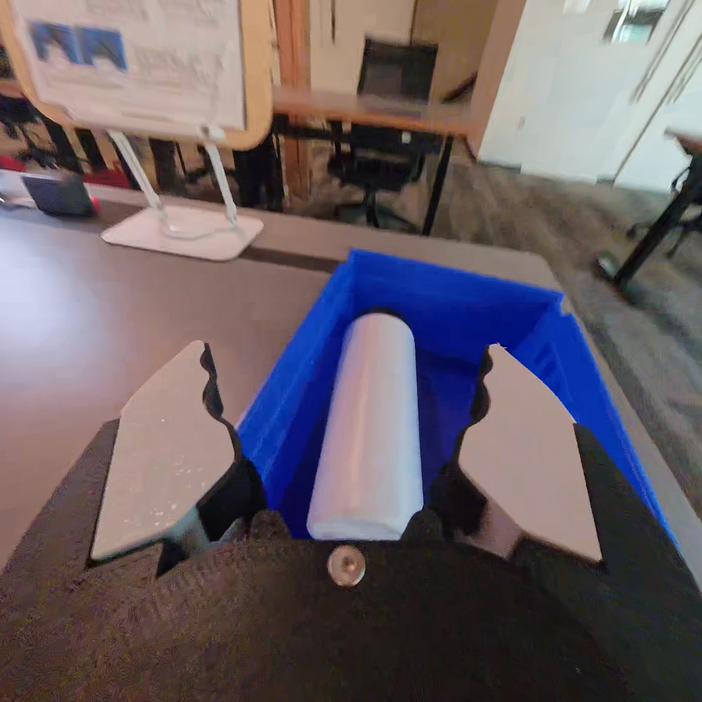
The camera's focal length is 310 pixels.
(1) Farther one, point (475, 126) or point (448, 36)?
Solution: point (448, 36)
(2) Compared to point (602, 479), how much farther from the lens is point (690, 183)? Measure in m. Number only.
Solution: 1.55
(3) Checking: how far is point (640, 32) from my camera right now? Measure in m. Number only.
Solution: 3.04
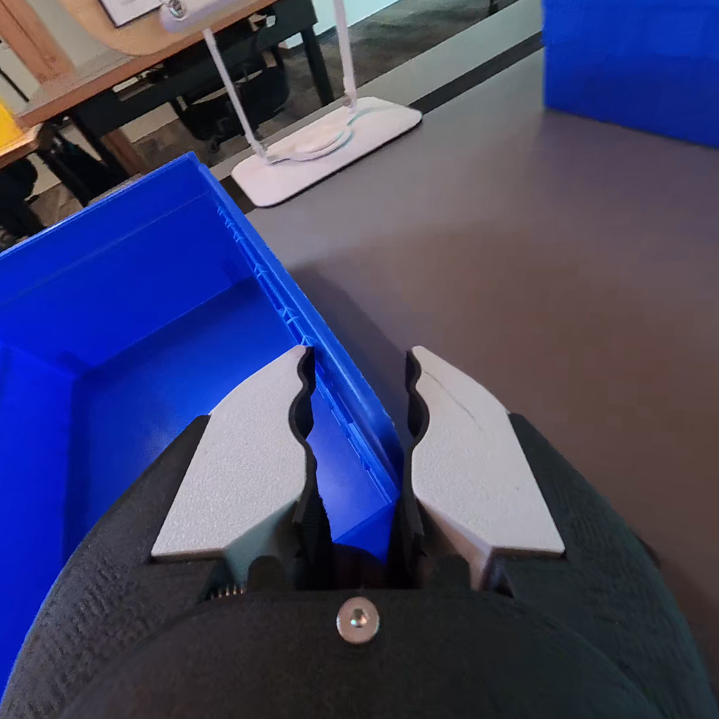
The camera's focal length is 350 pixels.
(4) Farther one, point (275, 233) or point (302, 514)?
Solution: point (275, 233)
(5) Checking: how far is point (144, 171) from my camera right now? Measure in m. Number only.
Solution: 2.26
